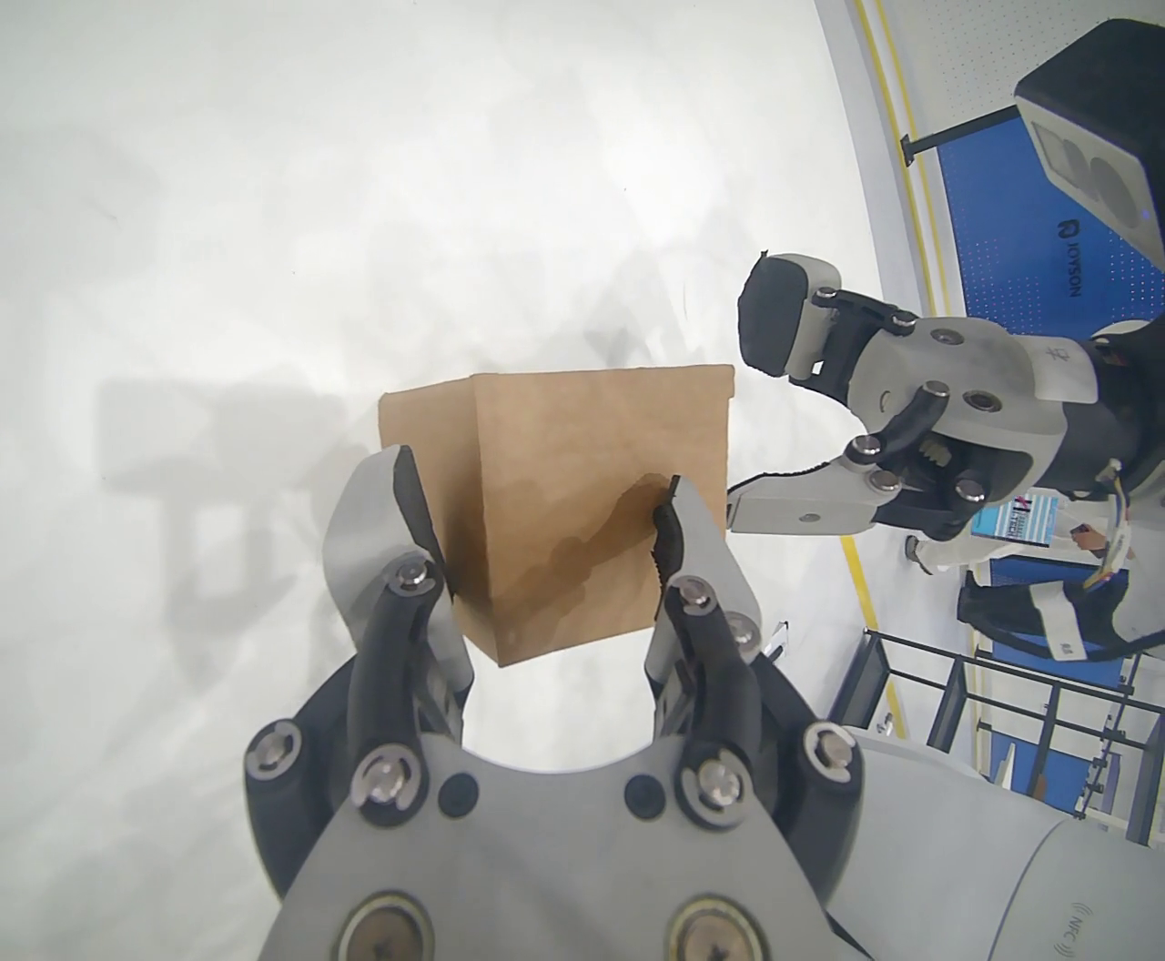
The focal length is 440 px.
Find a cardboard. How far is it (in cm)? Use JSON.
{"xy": [543, 475], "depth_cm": 11.3}
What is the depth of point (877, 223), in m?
1.942
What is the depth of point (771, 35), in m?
0.312
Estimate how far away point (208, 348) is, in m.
0.133
